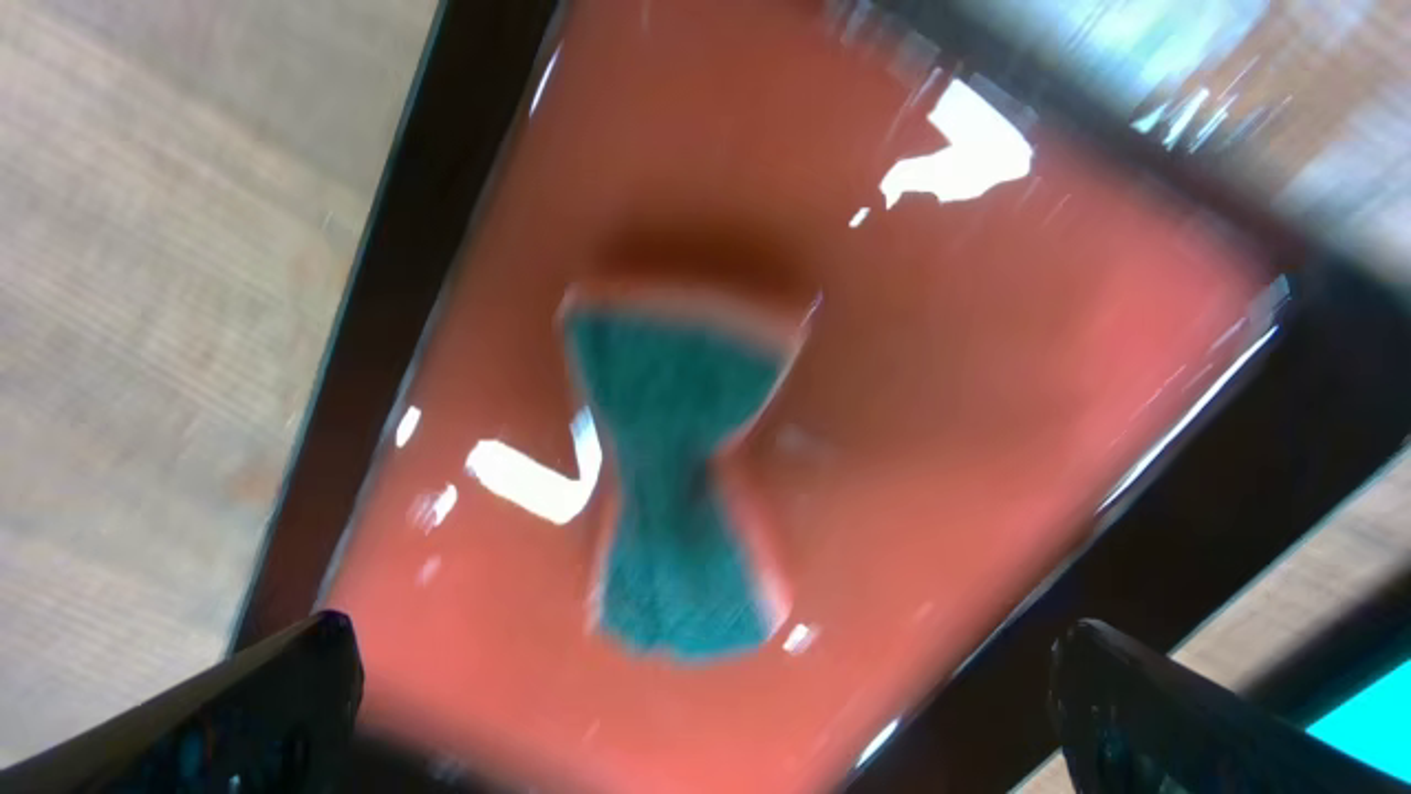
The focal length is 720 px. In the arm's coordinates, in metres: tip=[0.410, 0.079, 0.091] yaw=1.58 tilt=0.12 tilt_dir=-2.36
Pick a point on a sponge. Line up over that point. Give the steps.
Sponge: at (677, 373)
Going straight down, the gripper lands at: (730, 441)
Offset right in the picture ≈ -0.012 m
Offset up in the picture ≈ 0.016 m
Picture right, in the arm's axes = (cos(yaw), sin(yaw)) = (cos(1.58), sin(1.58)) = (-0.009, 1.000)
Picture up, in the arm's axes = (-sin(yaw), cos(yaw)) = (-1.000, -0.009)
Move = offset right * picture right + offset up * picture up = -0.012 * (-0.009, 1.000) + 0.016 * (-1.000, -0.009) = (-0.016, -0.012) m
Goal = tip + move = (0.410, 0.079) + (-0.016, -0.012) = (0.394, 0.067) m
Distance to move = sqrt((-0.016)^2 + (-0.012)^2) = 0.02000 m
Lined up before the move (within 0.02 m)? 0.02000 >= 0.02, so no
